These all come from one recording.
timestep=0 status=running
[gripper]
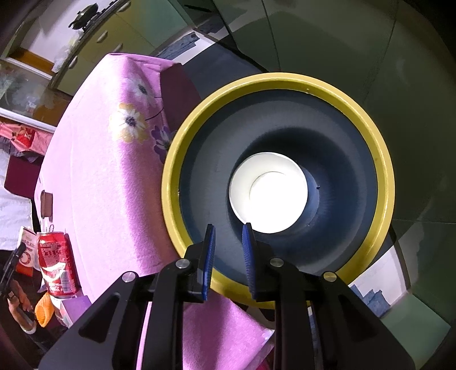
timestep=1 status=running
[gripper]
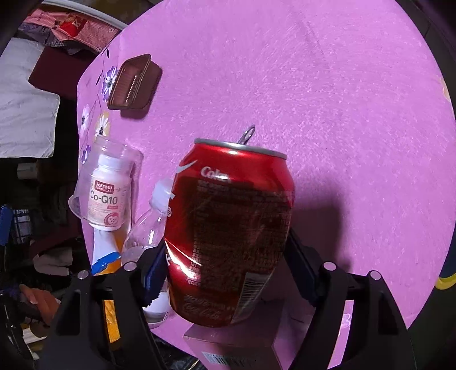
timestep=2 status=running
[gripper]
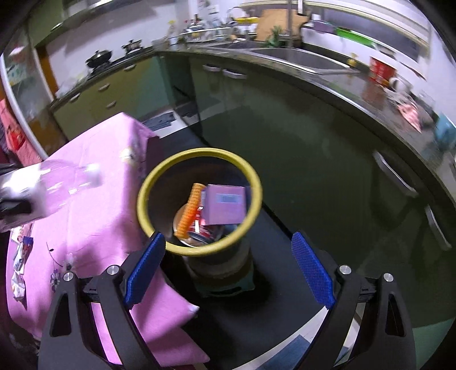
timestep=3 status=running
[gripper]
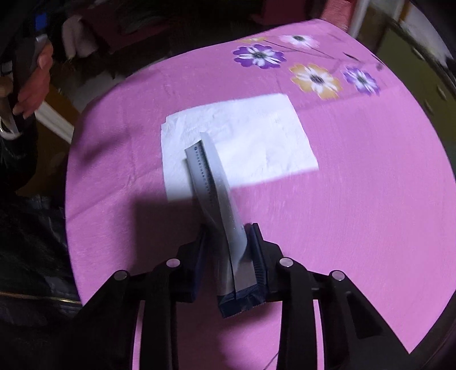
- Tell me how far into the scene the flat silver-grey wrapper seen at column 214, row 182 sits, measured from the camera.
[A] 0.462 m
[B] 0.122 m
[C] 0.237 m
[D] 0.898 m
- [B] 0.122 m
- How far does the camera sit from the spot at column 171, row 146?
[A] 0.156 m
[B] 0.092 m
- [A] 0.156 m
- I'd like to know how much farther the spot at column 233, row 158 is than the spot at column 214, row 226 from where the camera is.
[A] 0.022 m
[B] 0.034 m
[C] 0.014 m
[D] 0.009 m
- [B] 0.034 m
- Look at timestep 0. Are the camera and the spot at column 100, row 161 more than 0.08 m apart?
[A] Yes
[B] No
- [A] Yes
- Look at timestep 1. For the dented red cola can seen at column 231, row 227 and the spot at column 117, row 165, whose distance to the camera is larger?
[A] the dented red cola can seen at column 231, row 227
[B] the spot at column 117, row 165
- [B] the spot at column 117, row 165
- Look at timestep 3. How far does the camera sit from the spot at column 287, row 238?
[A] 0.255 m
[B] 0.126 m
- [B] 0.126 m
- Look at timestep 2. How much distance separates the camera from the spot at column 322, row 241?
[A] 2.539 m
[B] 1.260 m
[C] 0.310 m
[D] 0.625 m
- [D] 0.625 m
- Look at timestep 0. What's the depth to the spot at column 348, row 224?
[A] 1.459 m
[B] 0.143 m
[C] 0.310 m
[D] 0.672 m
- [B] 0.143 m
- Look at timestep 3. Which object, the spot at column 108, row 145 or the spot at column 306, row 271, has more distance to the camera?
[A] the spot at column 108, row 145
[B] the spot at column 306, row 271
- [A] the spot at column 108, row 145
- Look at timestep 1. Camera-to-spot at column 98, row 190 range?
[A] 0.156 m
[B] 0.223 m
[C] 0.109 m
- [A] 0.156 m
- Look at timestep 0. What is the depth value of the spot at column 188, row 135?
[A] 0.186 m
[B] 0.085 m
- [A] 0.186 m
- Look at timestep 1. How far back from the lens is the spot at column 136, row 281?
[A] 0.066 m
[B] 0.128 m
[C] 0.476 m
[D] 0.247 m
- [A] 0.066 m
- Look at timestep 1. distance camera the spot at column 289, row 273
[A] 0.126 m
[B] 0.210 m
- [A] 0.126 m
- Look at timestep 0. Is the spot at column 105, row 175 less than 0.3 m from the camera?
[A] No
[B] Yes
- [B] Yes
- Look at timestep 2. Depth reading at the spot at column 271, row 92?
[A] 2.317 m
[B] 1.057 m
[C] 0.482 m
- [C] 0.482 m
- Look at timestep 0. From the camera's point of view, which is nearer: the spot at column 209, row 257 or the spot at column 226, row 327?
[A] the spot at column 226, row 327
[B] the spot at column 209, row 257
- [B] the spot at column 209, row 257
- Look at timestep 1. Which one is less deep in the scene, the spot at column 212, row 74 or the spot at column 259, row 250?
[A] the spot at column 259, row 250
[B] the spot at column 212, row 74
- [A] the spot at column 259, row 250
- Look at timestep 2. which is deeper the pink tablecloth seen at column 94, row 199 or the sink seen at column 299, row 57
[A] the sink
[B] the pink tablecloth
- [A] the sink
